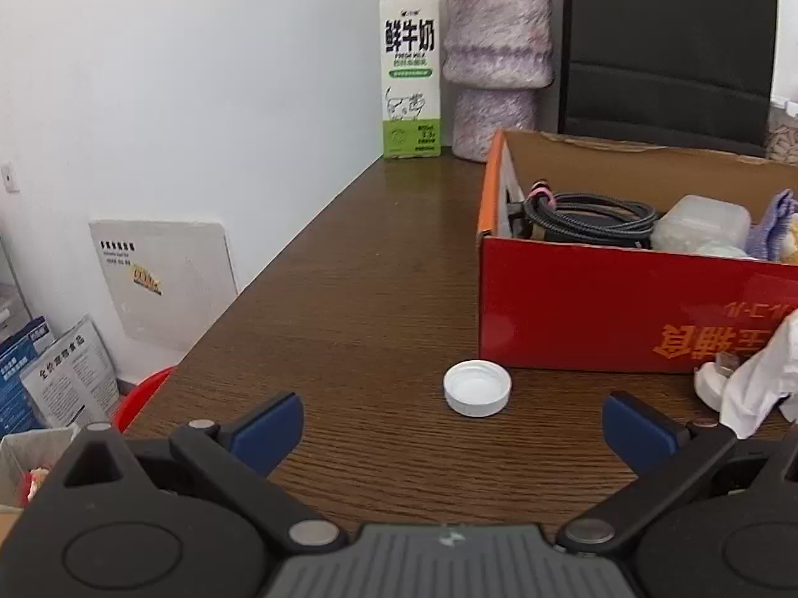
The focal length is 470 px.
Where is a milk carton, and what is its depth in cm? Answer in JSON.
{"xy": [411, 71], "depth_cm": 52.5}
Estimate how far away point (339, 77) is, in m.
0.635
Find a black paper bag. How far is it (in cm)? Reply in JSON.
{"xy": [668, 40], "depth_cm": 44.5}
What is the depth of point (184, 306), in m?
0.901
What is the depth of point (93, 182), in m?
0.798
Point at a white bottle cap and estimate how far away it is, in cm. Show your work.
Location: (477, 389)
Edges: (443, 388), (511, 388)
Apparent size = 511 - 443 = 68 px
Actual size: about 3.0 cm
Depth = focal length * actual size / apparent size = 470 * 3.0 / 68 = 20.7 cm
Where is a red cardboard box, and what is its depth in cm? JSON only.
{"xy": [646, 317], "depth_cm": 20.2}
